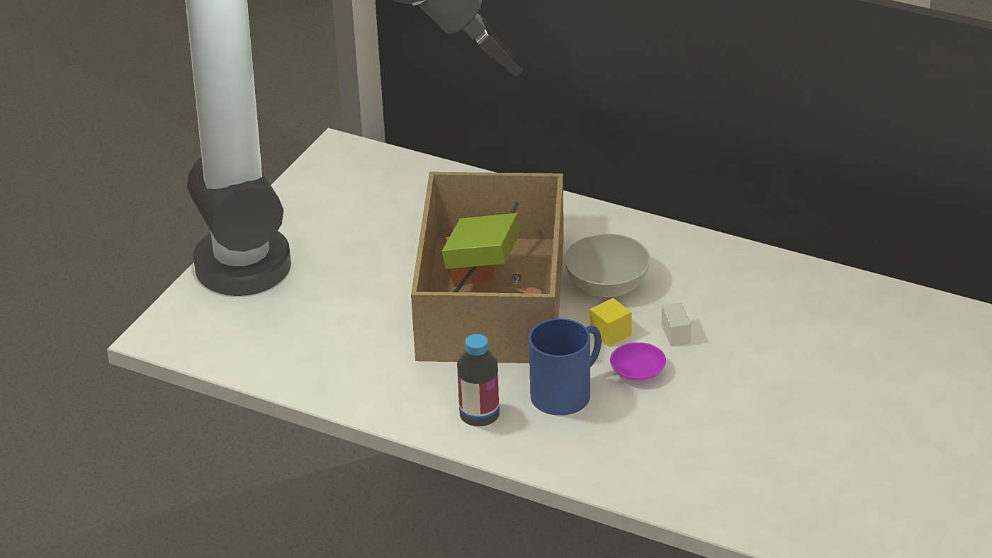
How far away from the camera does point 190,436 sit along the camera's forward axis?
173.13 inches

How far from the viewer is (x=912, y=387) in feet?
10.195

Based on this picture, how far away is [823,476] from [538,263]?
60.6 cm

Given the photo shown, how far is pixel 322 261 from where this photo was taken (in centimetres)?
337.8

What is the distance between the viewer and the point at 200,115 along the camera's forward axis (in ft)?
10.420

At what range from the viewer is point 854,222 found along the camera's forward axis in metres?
3.530

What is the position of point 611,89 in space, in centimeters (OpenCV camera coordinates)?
(18.6, -30.5, 360.5)

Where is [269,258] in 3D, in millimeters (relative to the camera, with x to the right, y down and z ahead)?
(-337, -30, 3329)

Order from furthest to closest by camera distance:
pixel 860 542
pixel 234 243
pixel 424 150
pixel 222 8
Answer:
pixel 424 150, pixel 234 243, pixel 222 8, pixel 860 542

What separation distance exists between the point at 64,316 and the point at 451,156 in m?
1.232

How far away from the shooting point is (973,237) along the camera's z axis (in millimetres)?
3441

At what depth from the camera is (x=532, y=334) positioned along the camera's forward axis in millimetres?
3064

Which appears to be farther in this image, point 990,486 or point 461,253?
point 461,253

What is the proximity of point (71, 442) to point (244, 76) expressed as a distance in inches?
58.07

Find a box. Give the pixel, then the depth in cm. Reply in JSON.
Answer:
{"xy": [481, 241], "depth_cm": 320.1}

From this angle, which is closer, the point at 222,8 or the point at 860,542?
the point at 860,542

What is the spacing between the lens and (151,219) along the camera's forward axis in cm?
498.2

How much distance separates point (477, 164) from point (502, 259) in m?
0.670

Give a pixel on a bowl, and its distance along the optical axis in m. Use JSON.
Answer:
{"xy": [607, 264], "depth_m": 3.338}
